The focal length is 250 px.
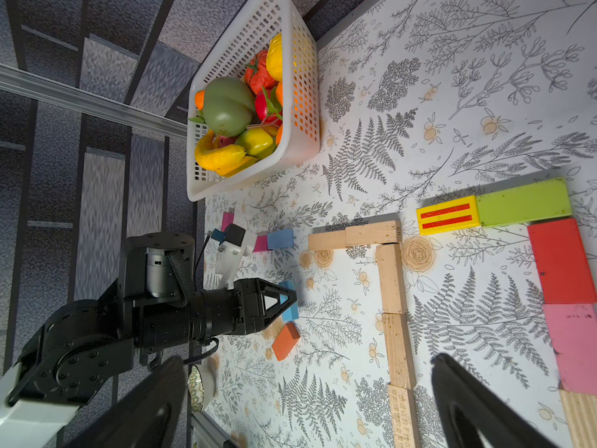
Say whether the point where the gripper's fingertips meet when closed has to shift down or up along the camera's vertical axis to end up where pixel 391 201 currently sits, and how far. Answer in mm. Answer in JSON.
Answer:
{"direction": "up", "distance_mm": 78}

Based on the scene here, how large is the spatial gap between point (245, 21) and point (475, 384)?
537 mm

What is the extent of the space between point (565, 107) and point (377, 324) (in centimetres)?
27.2

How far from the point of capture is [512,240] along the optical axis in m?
0.225

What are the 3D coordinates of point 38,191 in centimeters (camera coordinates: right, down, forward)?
(-57.9, -6.7, 57.8)

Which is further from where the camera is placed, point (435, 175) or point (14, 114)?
point (14, 114)

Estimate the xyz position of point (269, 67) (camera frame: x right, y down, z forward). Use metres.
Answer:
(-0.047, -0.244, 0.422)

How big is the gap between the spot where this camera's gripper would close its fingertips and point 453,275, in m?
0.229

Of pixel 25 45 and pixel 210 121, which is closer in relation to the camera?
pixel 210 121

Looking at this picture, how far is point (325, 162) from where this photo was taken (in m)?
0.406

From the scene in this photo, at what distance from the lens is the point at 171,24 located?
18.16 inches

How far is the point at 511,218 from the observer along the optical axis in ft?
0.710

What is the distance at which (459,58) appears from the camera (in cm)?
26.9

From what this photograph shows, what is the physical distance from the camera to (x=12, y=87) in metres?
0.562

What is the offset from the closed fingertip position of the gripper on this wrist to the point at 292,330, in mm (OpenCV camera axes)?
(-13, 117, 331)

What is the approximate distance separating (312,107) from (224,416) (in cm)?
65.5

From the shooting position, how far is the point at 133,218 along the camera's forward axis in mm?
691

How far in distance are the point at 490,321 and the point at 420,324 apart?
68mm

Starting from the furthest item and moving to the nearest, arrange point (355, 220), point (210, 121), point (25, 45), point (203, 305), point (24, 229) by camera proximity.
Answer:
point (24, 229) > point (25, 45) > point (210, 121) > point (355, 220) > point (203, 305)

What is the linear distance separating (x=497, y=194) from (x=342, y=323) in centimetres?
24.0

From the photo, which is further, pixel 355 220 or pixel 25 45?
pixel 25 45

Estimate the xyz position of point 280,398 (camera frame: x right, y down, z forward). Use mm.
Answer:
(-32, 293, 451)

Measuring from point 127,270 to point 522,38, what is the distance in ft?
1.440

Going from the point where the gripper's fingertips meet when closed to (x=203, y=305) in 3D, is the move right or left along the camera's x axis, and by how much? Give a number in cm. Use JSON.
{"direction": "left", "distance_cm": 12.0}

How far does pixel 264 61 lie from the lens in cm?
44.3

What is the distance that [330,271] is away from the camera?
383 millimetres

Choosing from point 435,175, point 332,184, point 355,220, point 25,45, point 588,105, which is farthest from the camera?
point 25,45
